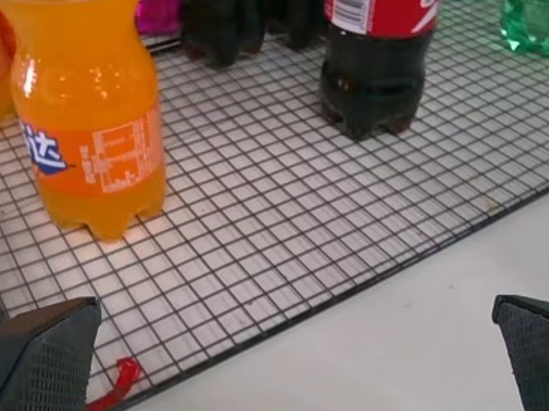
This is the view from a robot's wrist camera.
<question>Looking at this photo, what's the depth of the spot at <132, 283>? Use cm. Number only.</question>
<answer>24.6</answer>
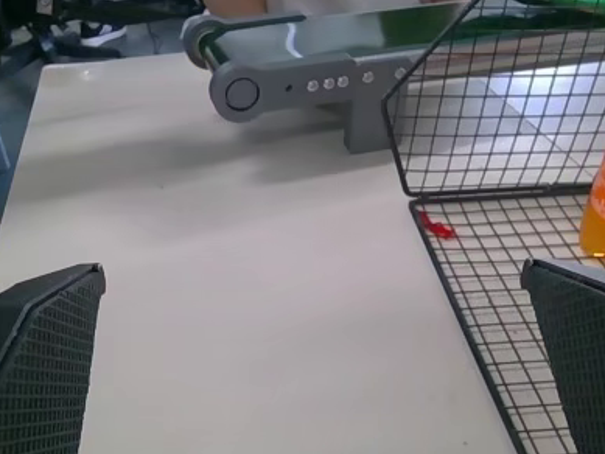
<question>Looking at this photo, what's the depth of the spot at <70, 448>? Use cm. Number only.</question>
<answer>7.9</answer>
